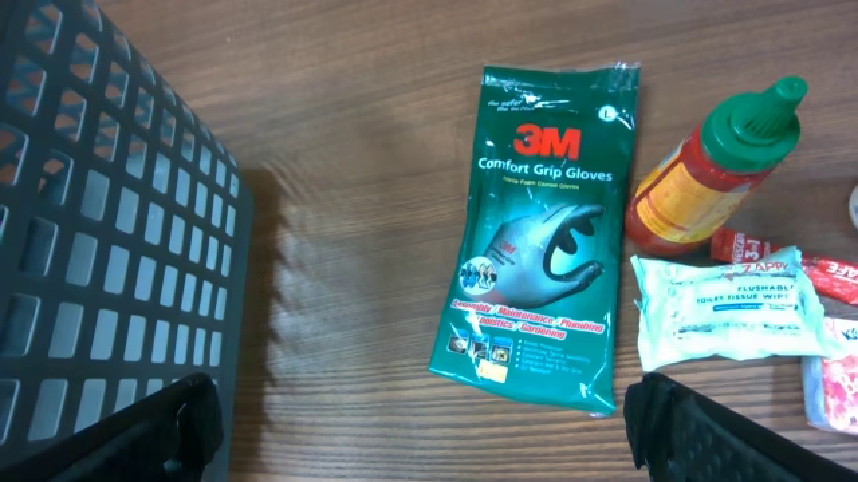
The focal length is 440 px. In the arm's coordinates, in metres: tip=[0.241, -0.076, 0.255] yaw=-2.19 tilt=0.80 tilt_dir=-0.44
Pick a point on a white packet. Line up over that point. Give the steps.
White packet: pixel (740, 312)
Where the gripper would land: (488, 393)
Gap right in the picture ≈ 0.176 m
Gap up in the picture ≈ 0.053 m
Picture right, in the arm's axes = (cos(yaw), sin(yaw)) = (cos(-2.19), sin(-2.19)) = (-0.580, -0.814)
Picture up, in the arm's axes = (-sin(yaw), cos(yaw)) = (0.814, -0.580)
Move = gap right * picture right + gap up * picture up = 0.176 * (-0.580, -0.814) + 0.053 * (0.814, -0.580) = (-0.059, -0.174) m
Target = tip + move = (0.241, -0.076) + (-0.059, -0.174) = (0.182, -0.250) m
Length of the move = sqrt((-0.059)^2 + (-0.174)^2) = 0.184 m
Lined up to begin with (within 0.02 m)? 0.184 >= 0.02, so no
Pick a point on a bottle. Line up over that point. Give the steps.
Bottle: pixel (689, 194)
Where the gripper would land: (488, 393)
Gap right in the picture ≈ 0.130 m
Gap up in the picture ≈ 0.114 m
Picture right, in the arm's axes = (cos(yaw), sin(yaw)) = (cos(-2.19), sin(-2.19)) = (-0.580, -0.814)
Picture up, in the arm's axes = (-sin(yaw), cos(yaw)) = (0.814, -0.580)
Move = gap right * picture right + gap up * picture up = 0.130 * (-0.580, -0.814) + 0.114 * (0.814, -0.580) = (0.017, -0.172) m
Target = tip + move = (0.241, -0.076) + (0.017, -0.172) = (0.258, -0.248) m
Length of the move = sqrt(0.017^2 + (-0.172)^2) = 0.173 m
Lined up to begin with (within 0.02 m)? 0.173 >= 0.02, so no
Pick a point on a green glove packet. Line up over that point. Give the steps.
Green glove packet: pixel (528, 315)
Where the gripper would land: (488, 393)
Gap right in the picture ≈ 0.033 m
Gap up in the picture ≈ 0.058 m
Picture right, in the arm's axes = (cos(yaw), sin(yaw)) = (cos(-2.19), sin(-2.19)) = (-0.580, -0.814)
Picture up, in the arm's axes = (-sin(yaw), cos(yaw)) = (0.814, -0.580)
Move = gap right * picture right + gap up * picture up = 0.033 * (-0.580, -0.814) + 0.058 * (0.814, -0.580) = (0.028, -0.061) m
Target = tip + move = (0.241, -0.076) + (0.028, -0.061) = (0.269, -0.137) m
Length of the move = sqrt(0.028^2 + (-0.061)^2) = 0.067 m
Lined up to begin with (within 0.02 m)? 0.067 >= 0.02, so no
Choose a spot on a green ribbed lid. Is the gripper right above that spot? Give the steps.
Green ribbed lid: pixel (752, 129)
Where the gripper would land: (488, 393)
Gap right in the picture ≈ 0.141 m
Gap up in the picture ≈ 0.123 m
Picture right, in the arm's axes = (cos(yaw), sin(yaw)) = (cos(-2.19), sin(-2.19)) = (-0.580, -0.814)
Picture up, in the arm's axes = (-sin(yaw), cos(yaw)) = (0.814, -0.580)
Move = gap right * picture right + gap up * picture up = 0.141 * (-0.580, -0.814) + 0.123 * (0.814, -0.580) = (0.018, -0.186) m
Target = tip + move = (0.241, -0.076) + (0.018, -0.186) = (0.259, -0.262) m
Length of the move = sqrt(0.018^2 + (-0.186)^2) = 0.187 m
Lined up (within 0.02 m)? 0.187 >= 0.02, so no
